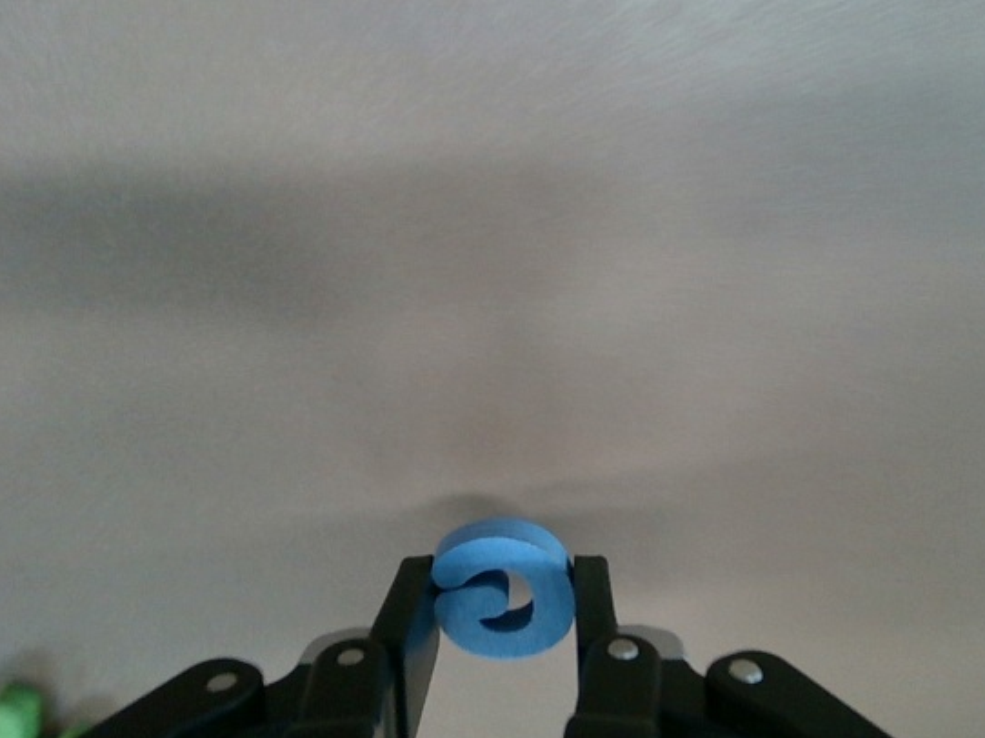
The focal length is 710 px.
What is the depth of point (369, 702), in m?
0.102
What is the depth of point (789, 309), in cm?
16.0
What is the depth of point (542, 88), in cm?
14.1
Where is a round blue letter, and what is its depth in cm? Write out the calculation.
Position in the image: (500, 591)
Edge pixels: (503, 518), (503, 658)
Apparent size = 658 - 518 = 140 px
True size ~ 3.0 cm
Depth = focal length * true size / apparent size = 710 * 3.0 / 140 = 15.2 cm
